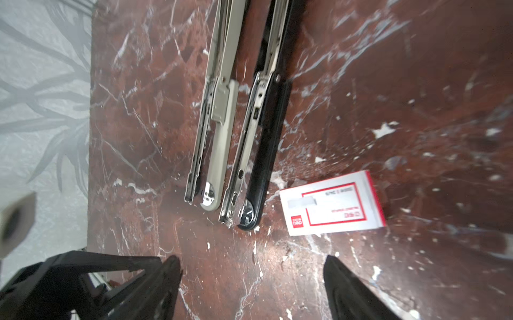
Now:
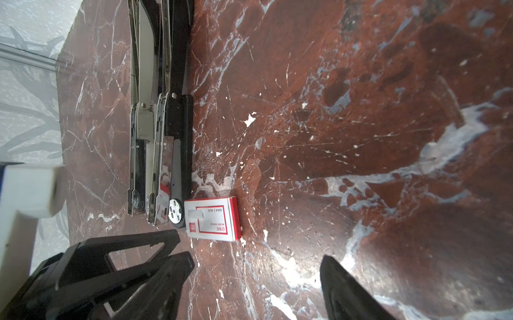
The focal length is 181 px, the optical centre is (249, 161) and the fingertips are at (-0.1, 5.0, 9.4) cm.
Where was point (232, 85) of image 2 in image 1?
[362, 80]
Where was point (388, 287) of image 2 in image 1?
out of view
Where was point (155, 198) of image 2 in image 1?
[227, 192]
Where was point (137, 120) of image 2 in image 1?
[214, 96]
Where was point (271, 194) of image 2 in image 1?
[399, 228]
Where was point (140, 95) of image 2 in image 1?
[221, 67]
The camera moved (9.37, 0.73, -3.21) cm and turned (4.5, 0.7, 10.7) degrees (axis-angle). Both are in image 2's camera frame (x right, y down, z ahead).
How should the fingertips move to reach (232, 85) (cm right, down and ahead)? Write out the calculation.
Same point in image 1: (362, 80)
Lens distortion: small
Corrected for the turn = (362, 80) rotated by (-4.5, -0.7, -10.7) degrees = (340, 79)
Shift in x = 340 - 232 = 108 px
Pixels from centre = 340 - 249 = 91 px
Depth = (focal length * move right - pixels from centre * move ahead) / shift = (181 * 9.37 - 91 * (-3.21)) / 108 = (1695.97 - (-292.11)) / 108 = 1988.08 / 108 = 18.4 cm
Right of the camera ≈ -1.8 cm
Down from the camera ≈ -7.2 cm
Offset = (right, down, depth) - fingertips = (-1.8, -7.2, 18.4) - (-0.1, 5.0, 9.4) = (-1.7, -12.2, 9.0) cm
Between the fingers? no
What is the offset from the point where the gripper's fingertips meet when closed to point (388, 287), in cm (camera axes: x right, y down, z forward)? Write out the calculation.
Same point in image 1: out of view, so can't triangulate
Depth ≈ 11.5 cm
Right of the camera ≈ 8.9 cm
Down from the camera ≈ 7.5 cm
Offset = (right, down, depth) - fingertips = (8.9, 7.5, 11.5) - (-0.1, 5.0, 9.4) = (9.0, 2.5, 2.1) cm
Between the fingers? no
